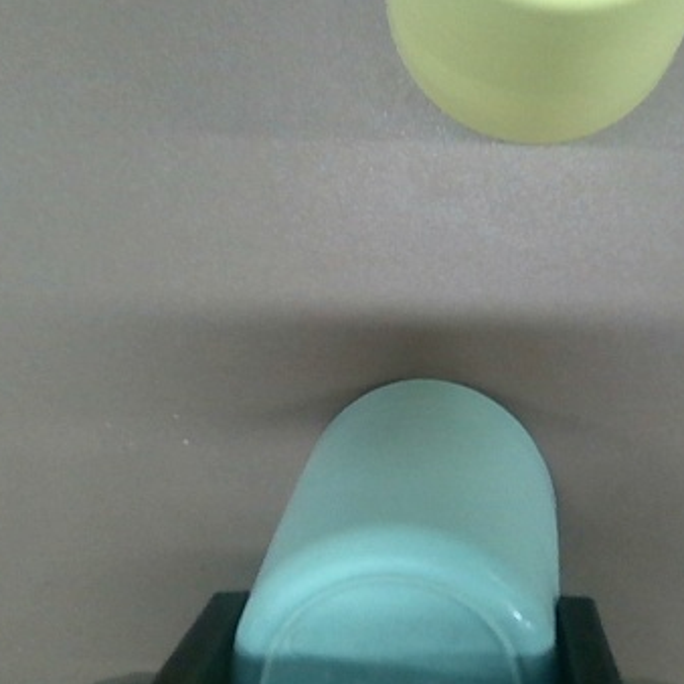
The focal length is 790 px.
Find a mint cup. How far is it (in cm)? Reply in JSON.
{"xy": [395, 636], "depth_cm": 12.6}
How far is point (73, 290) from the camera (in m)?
0.205
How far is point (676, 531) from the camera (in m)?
0.209
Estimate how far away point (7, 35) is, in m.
0.198
